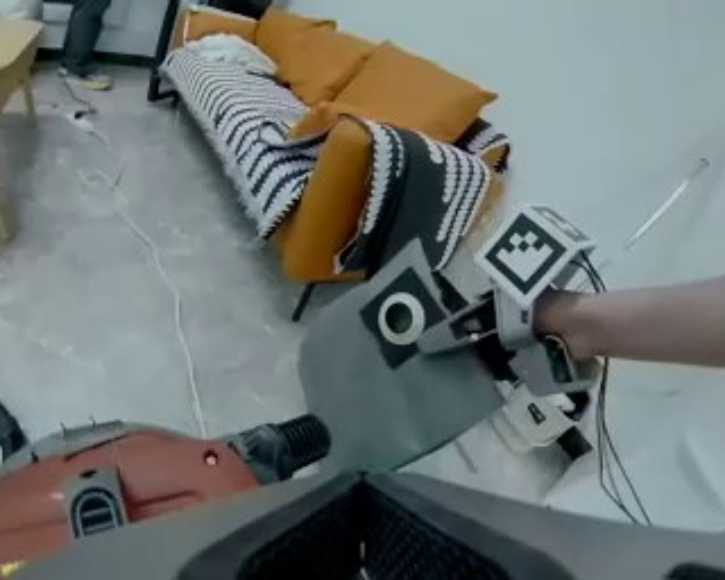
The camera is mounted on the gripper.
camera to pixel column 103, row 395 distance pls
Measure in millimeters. 572 mm
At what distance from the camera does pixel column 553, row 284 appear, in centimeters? 28 cm
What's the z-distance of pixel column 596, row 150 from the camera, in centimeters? 89 cm
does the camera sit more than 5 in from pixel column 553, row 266 Yes
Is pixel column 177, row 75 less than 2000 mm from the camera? Yes
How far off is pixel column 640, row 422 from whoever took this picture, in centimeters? 87 cm
